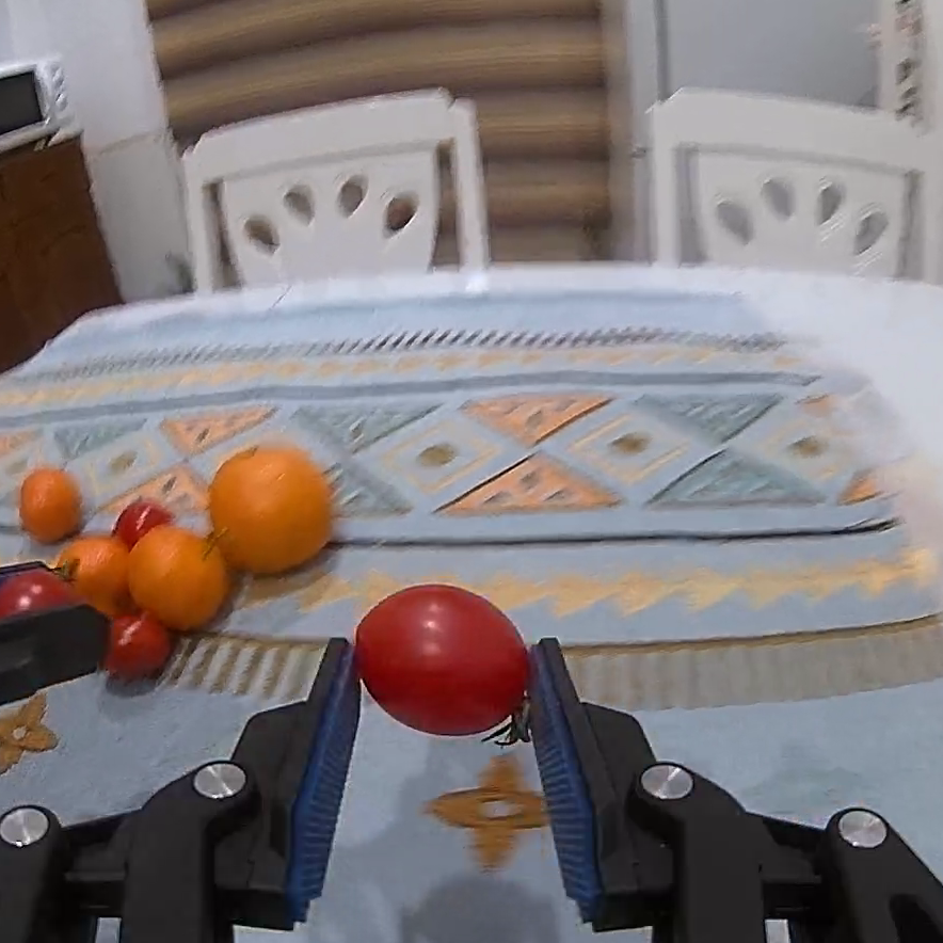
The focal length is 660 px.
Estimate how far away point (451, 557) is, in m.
0.287
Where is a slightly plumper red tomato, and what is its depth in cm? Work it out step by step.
Pixel: (441, 655)
Endpoints: (442, 585), (442, 734)
Apparent size = 734 − 585 = 149 px
True size ≈ 2.7 cm
Depth = focal length × true size ÷ apparent size = 660 × 2.7 ÷ 149 = 12.0 cm
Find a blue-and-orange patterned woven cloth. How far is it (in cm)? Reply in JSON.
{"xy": [649, 477], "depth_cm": 30.9}
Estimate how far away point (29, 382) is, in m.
0.504
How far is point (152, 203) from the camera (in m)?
1.790
